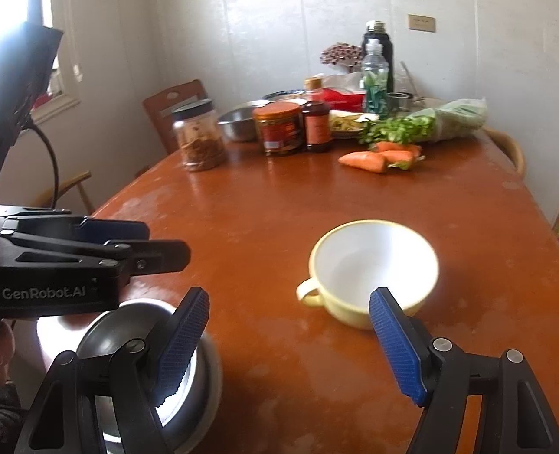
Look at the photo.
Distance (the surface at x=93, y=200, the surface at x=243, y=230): 1108 mm
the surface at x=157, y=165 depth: 631 mm
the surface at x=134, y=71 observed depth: 1111 mm
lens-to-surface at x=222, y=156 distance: 562 mm
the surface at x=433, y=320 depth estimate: 209 mm
